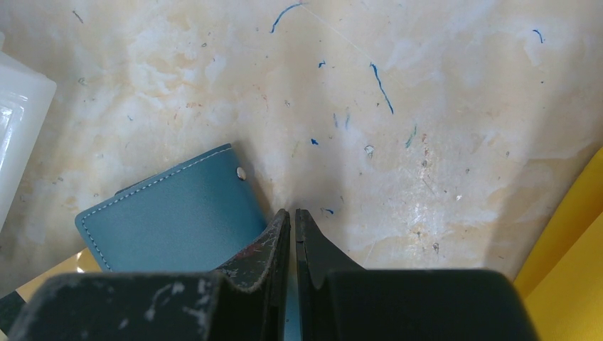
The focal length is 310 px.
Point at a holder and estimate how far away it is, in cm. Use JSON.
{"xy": [170, 219], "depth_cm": 14.0}
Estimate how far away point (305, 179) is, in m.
0.15
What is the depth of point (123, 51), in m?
0.15
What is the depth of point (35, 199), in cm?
17.2
